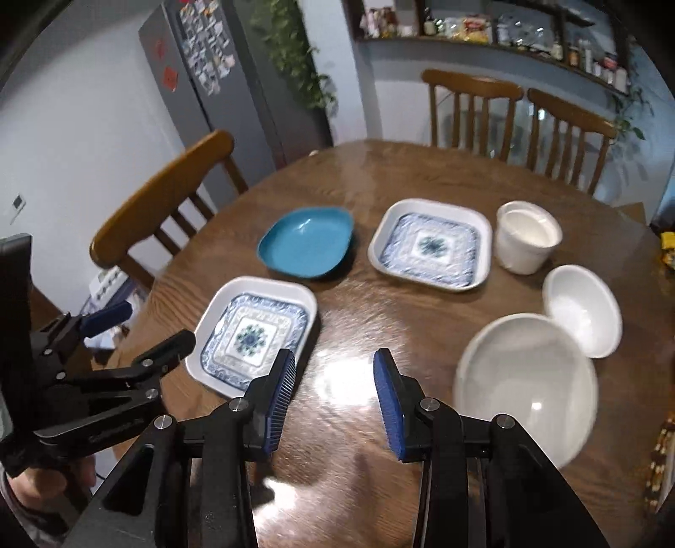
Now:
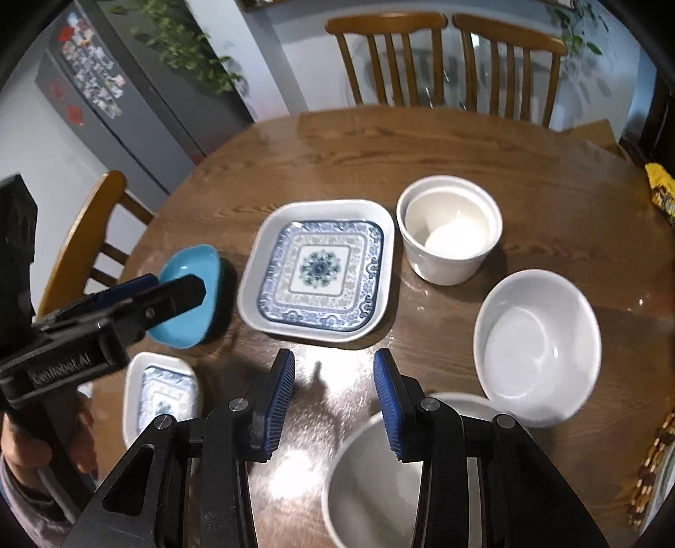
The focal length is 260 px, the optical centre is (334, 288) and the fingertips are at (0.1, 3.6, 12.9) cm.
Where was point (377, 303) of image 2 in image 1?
[476, 275]
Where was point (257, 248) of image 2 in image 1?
[384, 222]
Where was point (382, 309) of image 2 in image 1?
[480, 279]
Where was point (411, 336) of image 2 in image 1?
[497, 300]
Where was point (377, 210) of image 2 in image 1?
[477, 219]
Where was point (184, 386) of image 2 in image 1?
[289, 313]
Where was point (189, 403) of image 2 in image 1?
[291, 328]
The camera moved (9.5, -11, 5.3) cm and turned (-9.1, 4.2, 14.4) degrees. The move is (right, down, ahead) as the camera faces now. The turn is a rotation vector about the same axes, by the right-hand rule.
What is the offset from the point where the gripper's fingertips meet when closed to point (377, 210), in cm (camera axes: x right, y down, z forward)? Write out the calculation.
Same point in image 1: (477, 219)
Lens distortion: too large to triangulate
Depth ≈ 25.7 cm
Right of the camera ≈ 4.4 cm
Down from the camera ≈ -8.1 cm
Offset = (right, down, depth) - fingertips = (4.4, -8.1, 25.7) - (0.1, 3.6, 12.9) = (4.3, -11.7, 12.8) cm
Between the fingers? no
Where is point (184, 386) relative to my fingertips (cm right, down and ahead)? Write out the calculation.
Same point in image 1: (289, 313)
Lens distortion: too large to triangulate
Depth ≈ 23.1 cm
Right of the camera ≈ -16.1 cm
Down from the camera ≈ 10.5 cm
Offset = (right, down, depth) - fingertips = (-16.1, 10.5, 23.1) - (0.1, 3.6, 12.9) = (-16.2, 6.9, 10.2) cm
Between the fingers? no
